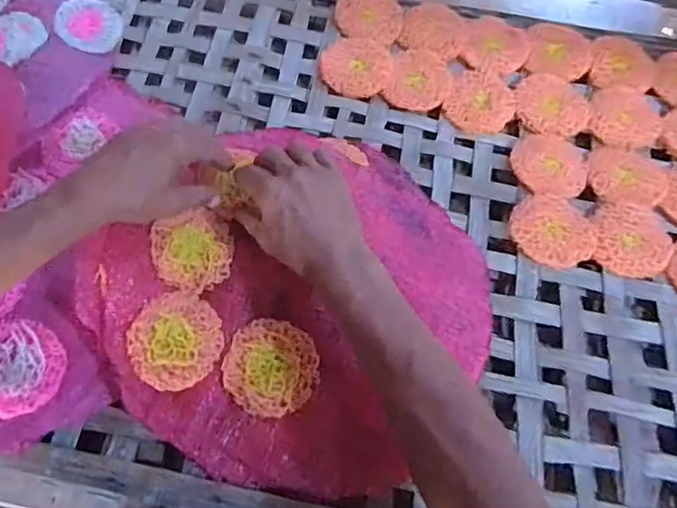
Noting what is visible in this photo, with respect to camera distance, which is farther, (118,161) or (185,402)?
(185,402)

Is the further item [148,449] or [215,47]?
[215,47]

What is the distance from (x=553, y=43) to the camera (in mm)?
708

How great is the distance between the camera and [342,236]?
1.535 feet

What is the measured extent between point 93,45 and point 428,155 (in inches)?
15.22

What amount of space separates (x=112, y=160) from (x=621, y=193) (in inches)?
19.85

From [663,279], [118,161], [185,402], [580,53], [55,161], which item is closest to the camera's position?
[118,161]

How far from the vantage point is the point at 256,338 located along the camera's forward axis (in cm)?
50.3

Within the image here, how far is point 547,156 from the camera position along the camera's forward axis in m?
0.655

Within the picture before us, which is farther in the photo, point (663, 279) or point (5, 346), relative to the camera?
point (663, 279)

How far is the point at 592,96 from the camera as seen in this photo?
2.276 ft

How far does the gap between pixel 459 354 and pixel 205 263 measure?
23.5 cm

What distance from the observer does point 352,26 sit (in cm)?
67.8

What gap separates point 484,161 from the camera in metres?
0.651

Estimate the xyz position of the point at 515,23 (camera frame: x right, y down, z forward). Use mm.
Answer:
(203, -273, 717)

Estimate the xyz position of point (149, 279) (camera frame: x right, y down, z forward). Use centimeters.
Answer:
(-16.2, 2.2, 48.8)

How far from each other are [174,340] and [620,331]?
40.8 cm

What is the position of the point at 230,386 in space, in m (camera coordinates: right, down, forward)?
(-0.090, 0.107, 0.482)

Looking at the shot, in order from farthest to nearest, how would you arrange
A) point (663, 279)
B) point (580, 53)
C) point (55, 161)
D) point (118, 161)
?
point (580, 53) > point (663, 279) > point (55, 161) > point (118, 161)

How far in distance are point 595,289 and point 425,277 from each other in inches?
6.82

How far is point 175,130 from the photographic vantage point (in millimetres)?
455

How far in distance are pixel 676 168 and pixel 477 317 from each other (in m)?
0.297

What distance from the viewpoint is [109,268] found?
0.467 m
